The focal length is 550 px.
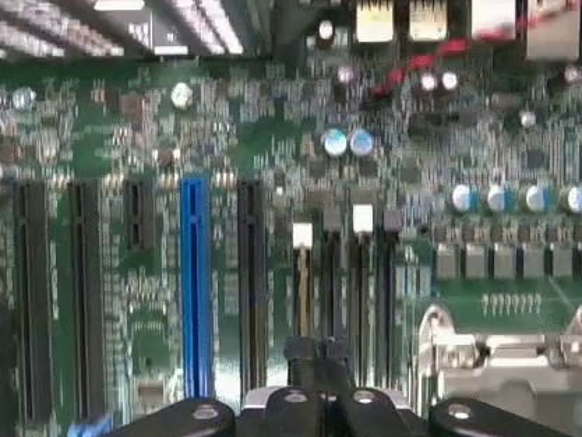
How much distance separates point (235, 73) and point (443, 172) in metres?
0.085

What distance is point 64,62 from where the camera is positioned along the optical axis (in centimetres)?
19.9

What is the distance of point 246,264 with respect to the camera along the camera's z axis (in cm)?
20.1

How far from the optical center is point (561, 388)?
204 mm

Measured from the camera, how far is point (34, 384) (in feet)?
0.675

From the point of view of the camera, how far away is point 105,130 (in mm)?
202

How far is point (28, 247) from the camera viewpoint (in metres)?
0.200

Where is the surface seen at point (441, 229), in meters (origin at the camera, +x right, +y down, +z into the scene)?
(0.055, 0.004, 0.203)

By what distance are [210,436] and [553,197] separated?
0.160 m

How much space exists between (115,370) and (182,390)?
0.026 meters

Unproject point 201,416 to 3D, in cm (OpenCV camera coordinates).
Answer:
(-1.6, 3.5, 10.1)

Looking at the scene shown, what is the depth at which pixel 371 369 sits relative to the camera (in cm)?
20.7

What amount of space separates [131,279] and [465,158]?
0.132m

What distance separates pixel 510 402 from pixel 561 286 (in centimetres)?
4.7

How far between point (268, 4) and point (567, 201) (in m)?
0.125

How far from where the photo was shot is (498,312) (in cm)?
20.6

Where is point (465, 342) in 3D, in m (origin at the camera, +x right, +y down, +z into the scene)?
(0.064, 0.045, 0.204)

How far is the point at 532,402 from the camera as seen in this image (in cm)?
20.7
